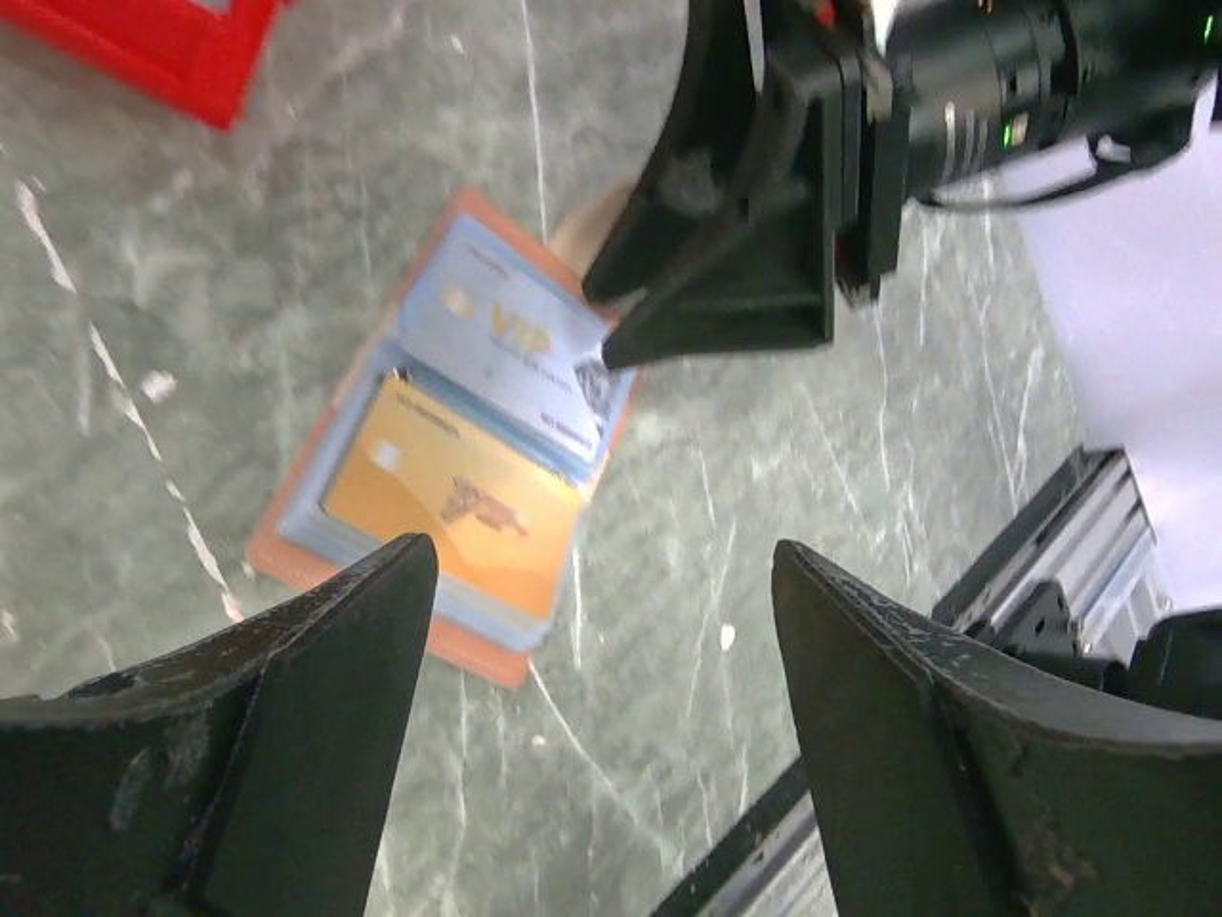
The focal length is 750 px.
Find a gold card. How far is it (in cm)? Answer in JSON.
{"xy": [422, 469], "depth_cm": 24.6}
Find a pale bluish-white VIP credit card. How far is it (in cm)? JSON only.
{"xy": [485, 319], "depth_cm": 27.4}
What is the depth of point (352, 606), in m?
0.106
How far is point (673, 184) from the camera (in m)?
0.262
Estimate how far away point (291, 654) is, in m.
0.088
